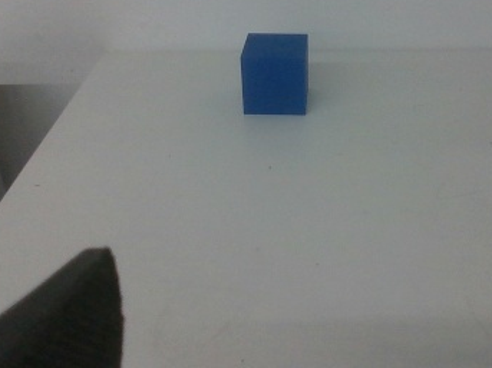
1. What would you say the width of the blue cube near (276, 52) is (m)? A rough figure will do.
roughly 0.05 metres
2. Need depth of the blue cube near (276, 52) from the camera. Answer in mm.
Depth: 514 millimetres.
